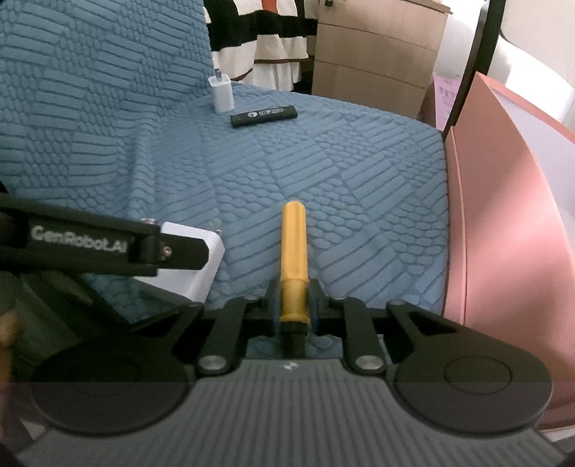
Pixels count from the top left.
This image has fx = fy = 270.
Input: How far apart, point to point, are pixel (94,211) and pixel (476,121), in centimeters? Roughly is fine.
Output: approx 41 centimeters
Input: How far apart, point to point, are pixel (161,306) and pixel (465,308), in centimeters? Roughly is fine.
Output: approx 21 centimeters
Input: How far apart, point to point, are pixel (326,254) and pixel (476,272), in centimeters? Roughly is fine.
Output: approx 11 centimeters
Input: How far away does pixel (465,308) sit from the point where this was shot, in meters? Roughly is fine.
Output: Roughly 0.14 meters from the viewpoint.
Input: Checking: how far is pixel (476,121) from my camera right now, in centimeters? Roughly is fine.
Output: Pixel (476,121) sits about 21 centimeters away.
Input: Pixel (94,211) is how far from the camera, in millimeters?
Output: 221 millimeters.
